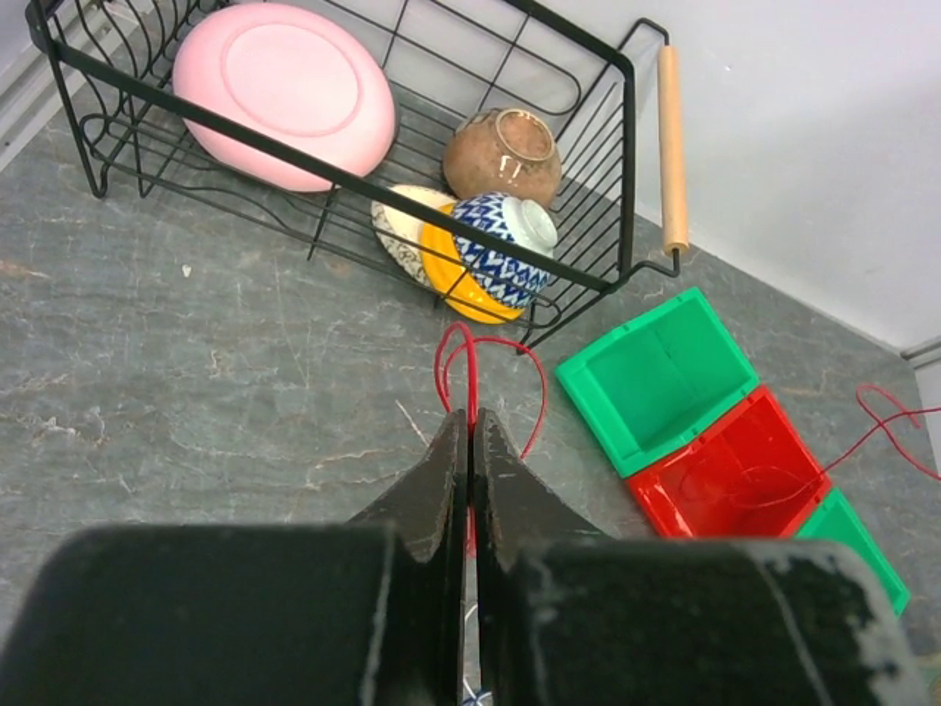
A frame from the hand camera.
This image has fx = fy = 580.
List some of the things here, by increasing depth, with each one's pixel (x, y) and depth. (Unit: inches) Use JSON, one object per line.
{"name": "blue and white bowl", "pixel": [507, 280], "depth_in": 19.6}
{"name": "yellow bowl", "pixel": [443, 266], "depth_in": 19.9}
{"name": "pink bowl", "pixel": [291, 75], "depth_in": 20.2}
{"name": "white speckled plate", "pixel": [385, 219], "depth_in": 20.6}
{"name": "brown ceramic bowl", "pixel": [513, 152], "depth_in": 21.8}
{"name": "green plastic bin", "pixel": [835, 518], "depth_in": 22.1}
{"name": "green plastic bin", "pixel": [646, 389], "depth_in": 24.4}
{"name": "red plastic bin", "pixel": [750, 472], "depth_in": 24.4}
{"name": "black wire dish rack", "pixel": [444, 62], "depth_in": 24.6}

